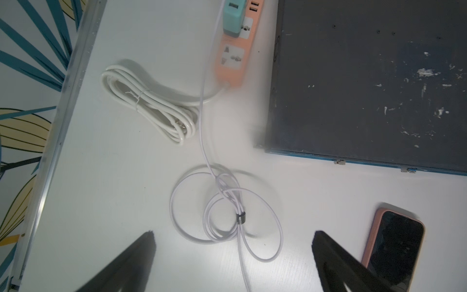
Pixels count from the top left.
**lateral offset of the phone located at <396, 233> from the gripper fingers?**
0.269 m to the right.

**Find the left/right offset of the orange power strip located at <236, 47> relative to the tips of the gripper.**
0.005 m to the right.

**From the fingertips, how far forward (along the gripper axis) is the phone located at <396, 233>?**
0.115 m.

**need the TCP aimed at the orange power strip located at <236, 47>, camera frame up or down?**
Up.

**Given the gripper's current pointing direction, how far ahead of the fingertips is the orange power strip located at <236, 47>?**
0.236 m.

